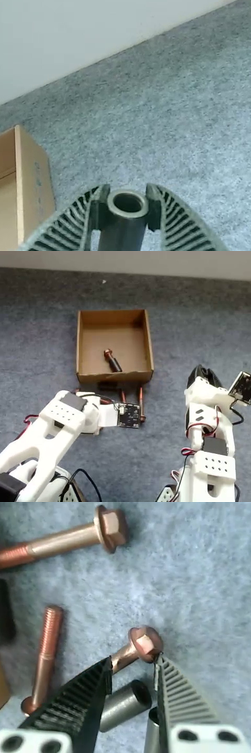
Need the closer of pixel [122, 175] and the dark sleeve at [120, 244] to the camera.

Going with the dark sleeve at [120, 244].

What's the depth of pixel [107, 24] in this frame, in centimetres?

The depth is 40.9 centimeters.

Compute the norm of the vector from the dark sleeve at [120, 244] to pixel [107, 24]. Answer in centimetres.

Somewhere around 34.8 centimeters.

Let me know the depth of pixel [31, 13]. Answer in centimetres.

38.4 centimeters or so.

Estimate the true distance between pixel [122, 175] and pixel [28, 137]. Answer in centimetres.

approx 10.6 centimeters

